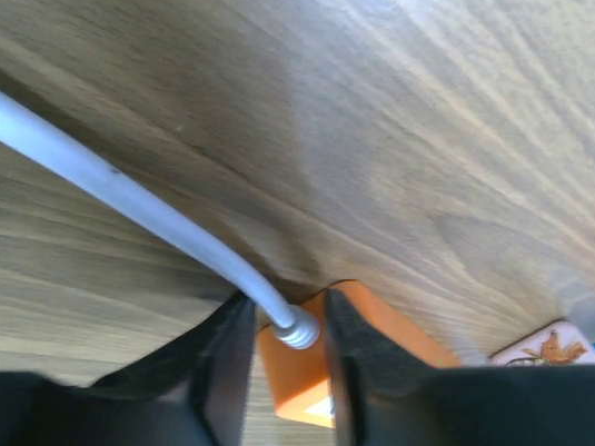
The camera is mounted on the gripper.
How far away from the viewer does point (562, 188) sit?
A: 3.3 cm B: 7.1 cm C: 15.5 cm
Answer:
C: 15.5 cm
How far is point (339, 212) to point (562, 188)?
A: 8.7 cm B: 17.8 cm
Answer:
A: 8.7 cm
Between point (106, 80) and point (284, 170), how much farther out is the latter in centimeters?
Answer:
2.9 cm
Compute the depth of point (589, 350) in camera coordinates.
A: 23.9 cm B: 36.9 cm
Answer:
A: 23.9 cm
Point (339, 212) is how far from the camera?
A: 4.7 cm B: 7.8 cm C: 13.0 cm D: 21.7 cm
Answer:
C: 13.0 cm
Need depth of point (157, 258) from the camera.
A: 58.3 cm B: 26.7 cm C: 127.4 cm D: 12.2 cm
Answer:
D: 12.2 cm
